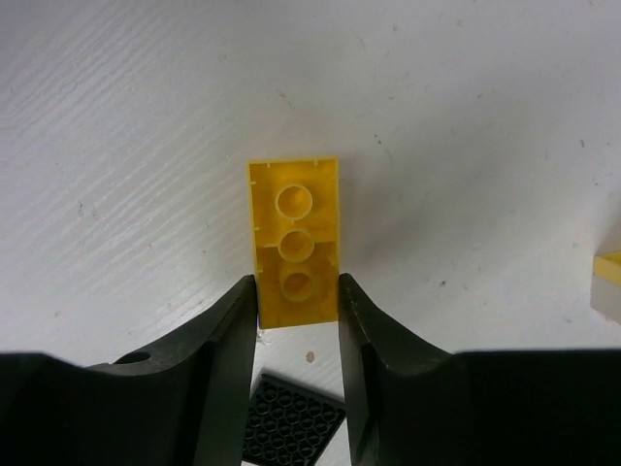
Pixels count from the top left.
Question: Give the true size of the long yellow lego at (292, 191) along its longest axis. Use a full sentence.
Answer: The overall length of the long yellow lego at (292, 191) works out to 0.062 meters.

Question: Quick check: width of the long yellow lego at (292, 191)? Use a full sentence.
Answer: For the long yellow lego at (292, 191), the width is 0.031 meters.

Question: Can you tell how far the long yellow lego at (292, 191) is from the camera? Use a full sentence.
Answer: In camera coordinates, the long yellow lego at (292, 191) has a depth of 0.134 meters.

